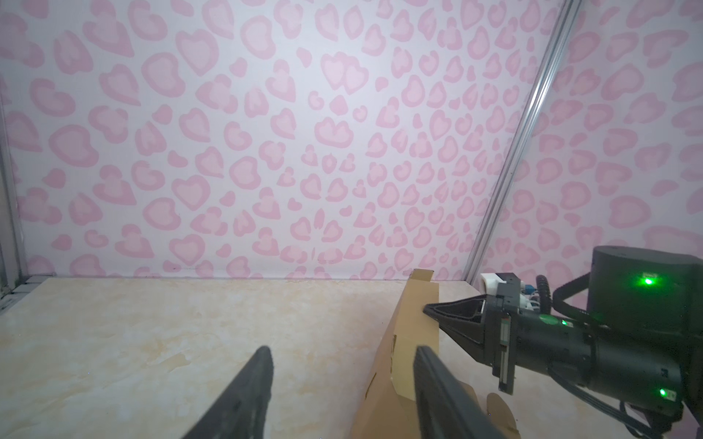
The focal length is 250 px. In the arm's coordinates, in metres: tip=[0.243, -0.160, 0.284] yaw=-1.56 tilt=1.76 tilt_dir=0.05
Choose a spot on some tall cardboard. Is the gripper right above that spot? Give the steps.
Tall cardboard: at (419, 300)
Spot straight below the gripper: below the picture
Offset right in the picture ≈ 0.130 m
Offset up in the picture ≈ 0.227 m
Picture right, in the arm's axes = (cos(yaw), sin(yaw)) = (cos(-1.56), sin(-1.56)) = (0.011, -1.000)
Picture up, in the arm's axes = (-sin(yaw), cos(yaw)) = (1.000, 0.011)
Move = offset right × picture right + offset up × picture up = 0.130 × (0.011, -1.000) + 0.227 × (1.000, 0.011) = (0.228, -0.128) m
Target = tip + move = (0.243, -0.160) + (0.228, -0.128) = (0.471, -0.288) m
Length of the move = √(0.228² + (-0.128)²) = 0.261 m
Lined up (within 0.02 m)? 0.261 ≥ 0.02, so no
